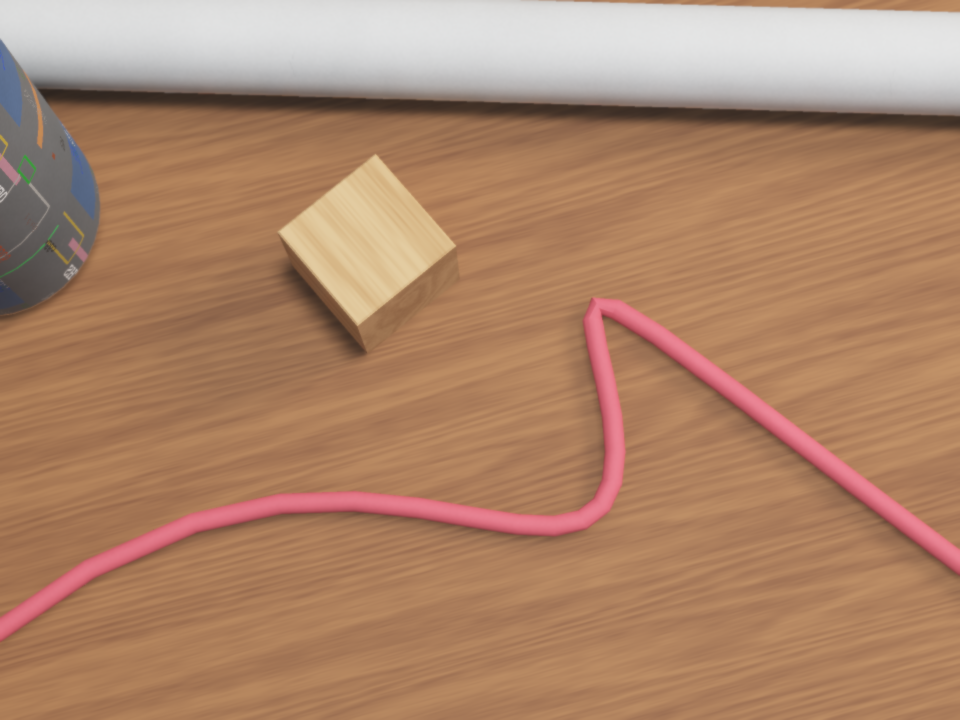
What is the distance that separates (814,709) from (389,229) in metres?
0.15

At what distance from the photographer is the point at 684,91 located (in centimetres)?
41.9

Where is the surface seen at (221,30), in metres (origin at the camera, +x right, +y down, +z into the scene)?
(-0.062, -0.080, 0.417)

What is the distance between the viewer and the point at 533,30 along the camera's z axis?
0.42 meters

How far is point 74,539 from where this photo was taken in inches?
16.38

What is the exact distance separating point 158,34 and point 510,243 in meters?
0.10

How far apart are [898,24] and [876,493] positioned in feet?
0.37

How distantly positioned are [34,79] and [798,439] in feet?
0.68

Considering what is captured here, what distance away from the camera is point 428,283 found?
1.346 ft

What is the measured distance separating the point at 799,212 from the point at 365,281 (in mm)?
112

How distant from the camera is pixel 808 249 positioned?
428 millimetres

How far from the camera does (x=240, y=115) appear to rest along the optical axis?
43.9 cm

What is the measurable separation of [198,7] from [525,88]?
0.08 meters

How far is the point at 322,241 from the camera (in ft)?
1.31

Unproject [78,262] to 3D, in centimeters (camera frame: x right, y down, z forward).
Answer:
(-9.8, -2.4, 42.3)

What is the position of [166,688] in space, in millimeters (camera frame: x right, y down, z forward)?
(-74, 77, 408)

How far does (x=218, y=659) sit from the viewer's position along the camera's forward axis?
409 mm

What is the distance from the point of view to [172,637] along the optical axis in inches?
16.16
